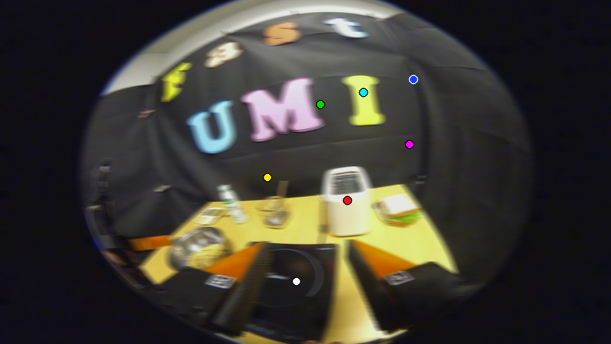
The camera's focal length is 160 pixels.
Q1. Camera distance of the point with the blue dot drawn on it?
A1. That's 61.2cm.

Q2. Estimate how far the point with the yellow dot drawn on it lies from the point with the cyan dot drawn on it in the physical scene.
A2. roughly 79.2cm

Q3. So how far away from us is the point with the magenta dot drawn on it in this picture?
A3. I'd estimate 77.2cm.

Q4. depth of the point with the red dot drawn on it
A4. I'd estimate 39.2cm.

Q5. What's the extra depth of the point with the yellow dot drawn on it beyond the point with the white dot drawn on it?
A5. That's about 63.6cm.

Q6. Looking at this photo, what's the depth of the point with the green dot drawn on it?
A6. Maybe 72.7cm.

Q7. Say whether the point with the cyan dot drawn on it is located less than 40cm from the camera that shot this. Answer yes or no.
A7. no

